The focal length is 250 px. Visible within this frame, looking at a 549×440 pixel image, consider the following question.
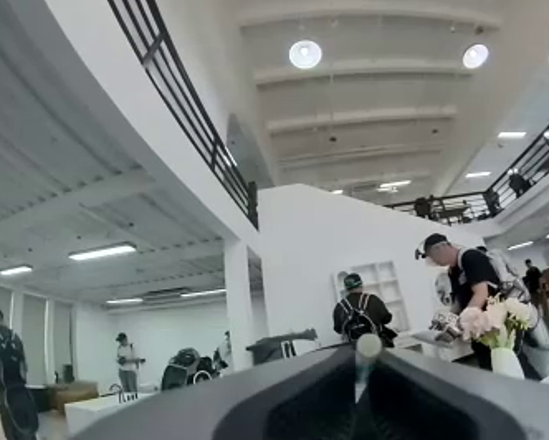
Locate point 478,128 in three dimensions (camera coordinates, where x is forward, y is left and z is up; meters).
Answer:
(5.430, -5.758, 2.853)

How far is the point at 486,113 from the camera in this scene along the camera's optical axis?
4.933 meters

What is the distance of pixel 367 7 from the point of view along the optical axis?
3.859 m

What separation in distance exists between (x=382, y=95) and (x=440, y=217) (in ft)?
12.589

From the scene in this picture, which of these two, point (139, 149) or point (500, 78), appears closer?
point (139, 149)

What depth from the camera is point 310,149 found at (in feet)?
25.512

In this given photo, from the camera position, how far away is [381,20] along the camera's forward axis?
422.3cm

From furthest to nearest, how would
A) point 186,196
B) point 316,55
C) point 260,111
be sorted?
point 260,111 > point 316,55 > point 186,196

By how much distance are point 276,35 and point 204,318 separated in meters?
6.895

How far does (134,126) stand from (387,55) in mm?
5880

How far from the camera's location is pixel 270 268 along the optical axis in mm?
4360

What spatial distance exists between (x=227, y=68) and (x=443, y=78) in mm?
5596

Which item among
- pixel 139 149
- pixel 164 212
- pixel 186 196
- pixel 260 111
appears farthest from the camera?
pixel 260 111

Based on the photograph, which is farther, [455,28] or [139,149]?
[455,28]

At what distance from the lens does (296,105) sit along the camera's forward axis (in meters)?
6.463

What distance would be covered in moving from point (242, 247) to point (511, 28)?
7511 mm

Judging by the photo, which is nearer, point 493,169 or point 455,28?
point 455,28

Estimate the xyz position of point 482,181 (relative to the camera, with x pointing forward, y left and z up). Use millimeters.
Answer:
(7816, -8330, 1720)

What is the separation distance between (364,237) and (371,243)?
0.166m

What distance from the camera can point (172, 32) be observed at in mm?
2745

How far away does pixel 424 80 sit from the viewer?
540.1cm

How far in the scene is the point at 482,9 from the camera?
10.880ft

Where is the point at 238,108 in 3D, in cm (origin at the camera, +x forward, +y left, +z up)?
(480.6, 76.0, 213.4)
